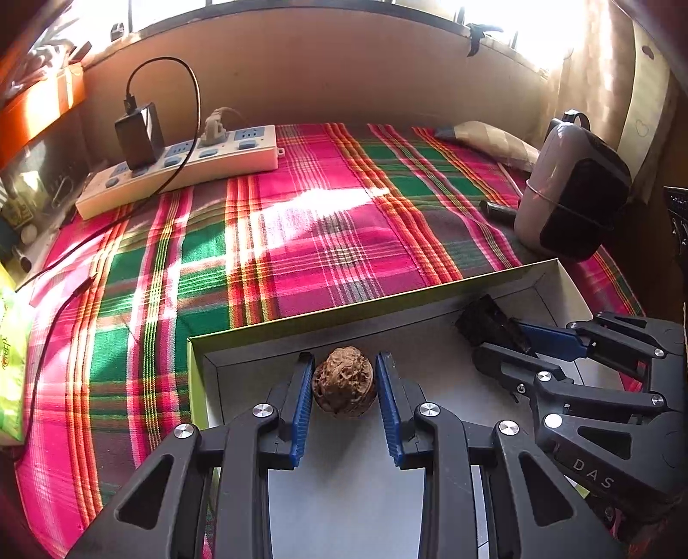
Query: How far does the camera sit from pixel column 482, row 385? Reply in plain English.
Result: It's about 132 millimetres away.
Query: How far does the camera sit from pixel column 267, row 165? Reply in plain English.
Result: It's about 233 millimetres away.
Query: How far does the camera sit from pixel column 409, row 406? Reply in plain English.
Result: It's about 80 millimetres away.
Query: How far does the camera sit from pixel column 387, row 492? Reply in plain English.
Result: It's about 98 millimetres away.
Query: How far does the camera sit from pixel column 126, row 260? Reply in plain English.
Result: It's about 162 millimetres away.
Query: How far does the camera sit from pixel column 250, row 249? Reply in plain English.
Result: It's about 174 millimetres away.
